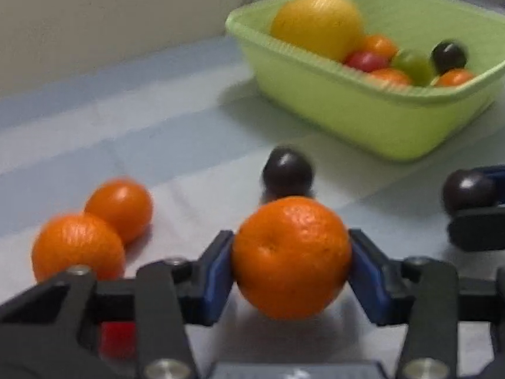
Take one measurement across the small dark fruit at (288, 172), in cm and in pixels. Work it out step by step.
Real size ≈ 2.5 cm
Edge pixels: (262, 172), (313, 172)
Size in the image = 313 - 262 = 51 px
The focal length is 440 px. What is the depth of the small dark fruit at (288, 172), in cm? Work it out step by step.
Depth = focal length × real size / size in the image = 440 × 2.5 / 51 = 21.6 cm
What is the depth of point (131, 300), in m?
0.091
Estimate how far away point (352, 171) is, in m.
0.237
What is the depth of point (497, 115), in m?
0.287
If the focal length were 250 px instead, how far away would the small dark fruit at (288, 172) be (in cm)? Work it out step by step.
Depth = focal length × real size / size in the image = 250 × 2.5 / 51 = 12.3 cm
